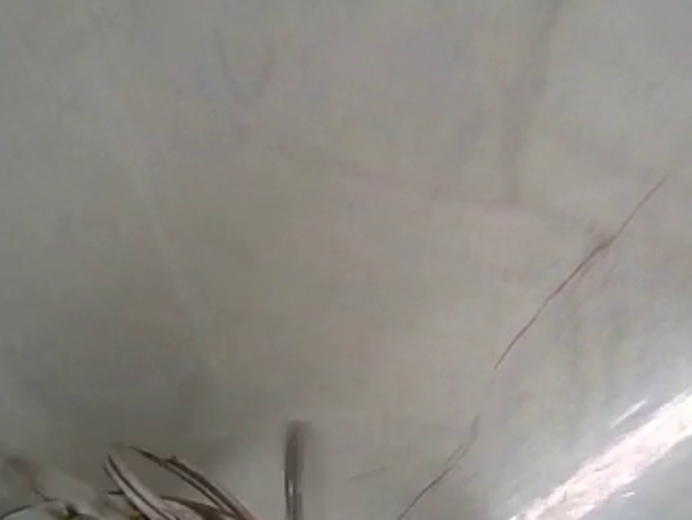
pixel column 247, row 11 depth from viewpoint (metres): 0.12
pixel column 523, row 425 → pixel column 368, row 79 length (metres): 0.06
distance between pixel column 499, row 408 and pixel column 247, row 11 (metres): 0.07
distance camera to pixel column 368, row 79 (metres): 0.12
